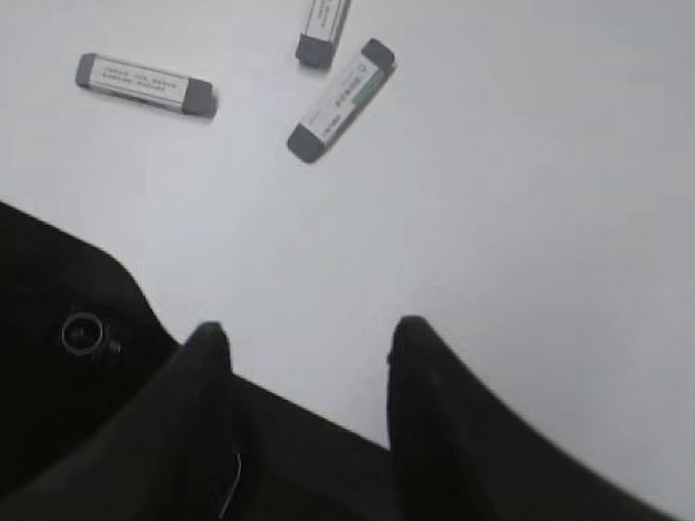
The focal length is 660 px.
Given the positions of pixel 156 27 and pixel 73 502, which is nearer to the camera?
pixel 73 502

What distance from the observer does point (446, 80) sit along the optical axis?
0.305m

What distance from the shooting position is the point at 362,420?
0.292 m

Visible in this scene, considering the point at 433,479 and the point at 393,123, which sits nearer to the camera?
the point at 433,479

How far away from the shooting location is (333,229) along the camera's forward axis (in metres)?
0.298

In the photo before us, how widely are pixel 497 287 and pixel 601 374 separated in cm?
5.9

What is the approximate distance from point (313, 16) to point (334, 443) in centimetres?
19.3

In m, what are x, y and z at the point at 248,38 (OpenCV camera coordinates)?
(-0.046, -0.103, 0.301)

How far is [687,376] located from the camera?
30.3 cm

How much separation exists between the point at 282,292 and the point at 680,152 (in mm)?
193

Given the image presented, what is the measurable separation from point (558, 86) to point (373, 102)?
0.086m

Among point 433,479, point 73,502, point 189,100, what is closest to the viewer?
point 73,502

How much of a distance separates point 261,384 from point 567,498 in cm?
23.1

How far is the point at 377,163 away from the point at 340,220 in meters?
0.031

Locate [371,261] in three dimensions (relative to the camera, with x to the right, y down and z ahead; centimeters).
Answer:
(1.1, 0.1, 29.8)

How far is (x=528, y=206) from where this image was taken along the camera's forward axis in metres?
0.304

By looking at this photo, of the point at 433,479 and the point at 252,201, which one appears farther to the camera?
the point at 252,201

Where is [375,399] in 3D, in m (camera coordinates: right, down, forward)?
(0.012, 0.061, 0.294)

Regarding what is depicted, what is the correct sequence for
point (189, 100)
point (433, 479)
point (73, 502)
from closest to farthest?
point (73, 502) < point (433, 479) < point (189, 100)

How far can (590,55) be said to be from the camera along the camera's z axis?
1.018ft

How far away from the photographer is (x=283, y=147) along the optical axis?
0.981 feet

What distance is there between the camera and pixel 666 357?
0.303 m

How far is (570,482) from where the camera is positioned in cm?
7.3
